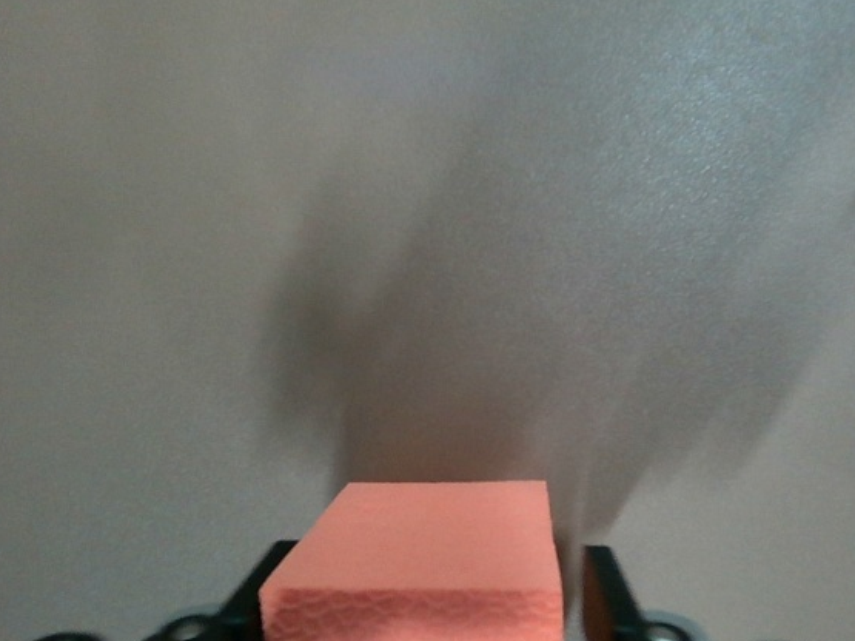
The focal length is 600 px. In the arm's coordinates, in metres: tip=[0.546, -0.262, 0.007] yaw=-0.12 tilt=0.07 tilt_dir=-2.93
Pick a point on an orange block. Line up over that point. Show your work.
Orange block: at (412, 609)
Spot straight below the gripper: (443, 586)
Error right in the picture ≈ 0.002 m
Error up in the picture ≈ 0.020 m (measured parallel to the ground, though from here the point appears below the landing spot)
Picture right, in the arm's axes = (cos(yaw), sin(yaw)) = (cos(-0.12), sin(-0.12)) = (0.993, -0.120)
Picture up, in the arm's axes = (-sin(yaw), cos(yaw)) = (0.120, 0.993)
Move = error right × picture right + error up × picture up = 0.002 × (0.993, -0.120) + 0.020 × (0.120, 0.993) = (0.004, 0.020) m
Goal = tip + move = (0.546, -0.262) + (0.004, 0.020) = (0.550, -0.242) m
Length of the move = √(0.004² + 0.020²) = 0.02040 m
Lined up before moving (within 0.02 m)? 0.02040 ≥ 0.02, so no
